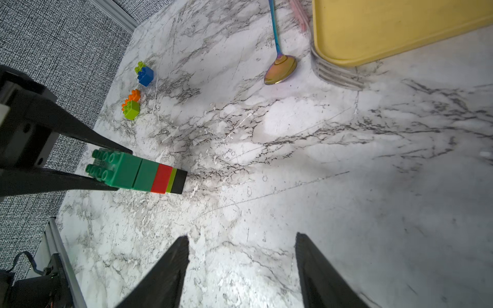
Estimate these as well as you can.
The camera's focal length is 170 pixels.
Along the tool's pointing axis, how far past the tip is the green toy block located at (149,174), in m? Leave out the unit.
0.103
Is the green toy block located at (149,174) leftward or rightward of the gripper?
left
